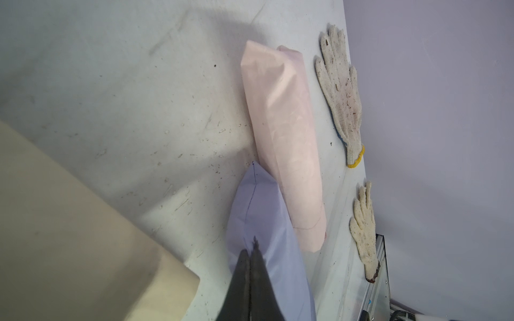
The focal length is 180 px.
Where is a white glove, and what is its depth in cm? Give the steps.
Pixel: (336, 74)
Opposite edges: (323, 33), (362, 154)
Size in pixels = √((362 − 323)² + (154 − 33)²) = 127 px
True size ≈ 22.4 cm
Depth = focal length × true size / size in pixels = 180 × 22.4 / 127 = 31.7 cm
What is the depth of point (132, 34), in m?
0.103
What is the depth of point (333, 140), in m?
0.297
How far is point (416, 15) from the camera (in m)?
0.319
